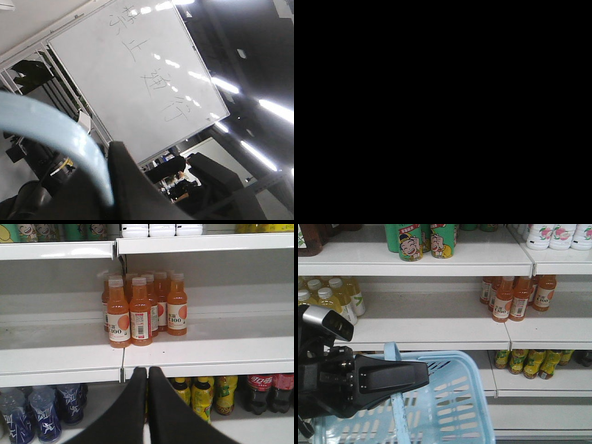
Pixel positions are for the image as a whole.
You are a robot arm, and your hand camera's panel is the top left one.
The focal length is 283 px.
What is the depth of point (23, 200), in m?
0.490
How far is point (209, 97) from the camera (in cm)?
214.0
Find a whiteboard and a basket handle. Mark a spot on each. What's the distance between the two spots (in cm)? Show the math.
Whiteboard: at (131, 68), depth ≈ 205.2 cm
Basket handle: at (17, 116), depth ≈ 7.0 cm
Gap in the image plane ≈ 26.8 cm
Depth gap = 205.2 − 7.0 = 198.2 cm
Straight-line distance = √(gap in the image plane² + depth gap²) = √(26.8² + 198.2²) = 200.0 cm
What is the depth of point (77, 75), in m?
2.028
